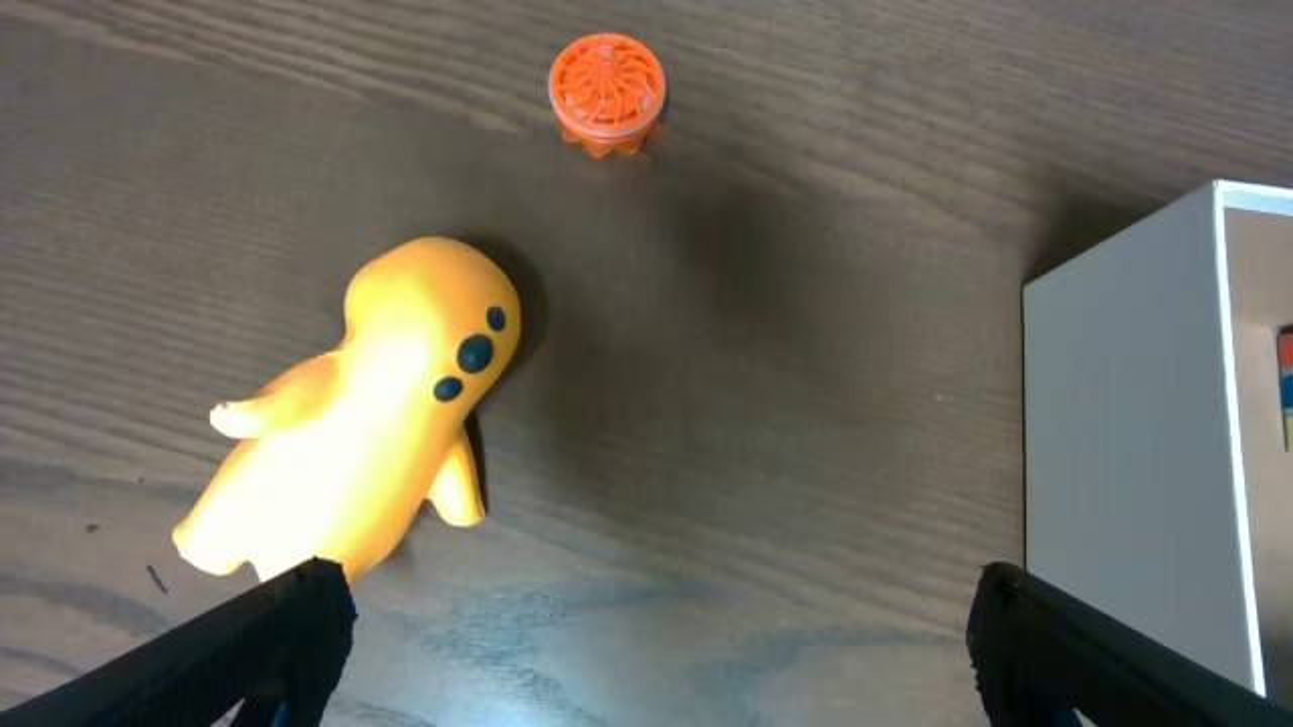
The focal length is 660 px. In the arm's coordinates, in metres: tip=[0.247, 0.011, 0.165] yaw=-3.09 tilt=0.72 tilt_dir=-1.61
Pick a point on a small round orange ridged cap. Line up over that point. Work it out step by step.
Small round orange ridged cap: pixel (609, 73)
Spot straight below the gripper: (614, 558)
Offset right in the image ≈ -0.007 m
Offset up in the image ≈ 0.206 m
Image right, in the arm's axes = (cos(yaw), sin(yaw)) = (cos(-3.09), sin(-3.09)) = (-0.999, -0.052)
Image up, in the arm's axes = (-sin(yaw), cos(yaw)) = (0.052, -0.999)
Move = offset right × image right + offset up × image up = -0.007 × (-0.999, -0.052) + 0.206 × (0.052, -0.999) = (0.018, -0.205) m
Goal = tip + move = (0.247, 0.011) + (0.018, -0.205) = (0.265, -0.194) m
Distance to move = √(0.018² + (-0.205)²) = 0.206 m
Lined up before moving (within 0.02 m)? 0.206 ≥ 0.02, so no
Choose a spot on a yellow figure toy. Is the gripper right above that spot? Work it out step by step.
Yellow figure toy: pixel (356, 447)
Spot straight below the gripper: (614, 558)
Offset right in the image ≈ -0.085 m
Offset up in the image ≈ 0.036 m
Image right, in the arm's axes = (cos(yaw), sin(yaw)) = (cos(-3.09), sin(-3.09)) = (-0.999, -0.052)
Image up, in the arm's axes = (-sin(yaw), cos(yaw)) = (0.052, -0.999)
Move = offset right × image right + offset up × image up = -0.085 × (-0.999, -0.052) + 0.036 × (0.052, -0.999) = (0.087, -0.032) m
Goal = tip + move = (0.247, 0.011) + (0.087, -0.032) = (0.334, -0.021) m
Distance to move = √(0.087² + (-0.032)²) = 0.093 m
Lined up (within 0.02 m)? 0.093 ≥ 0.02, so no
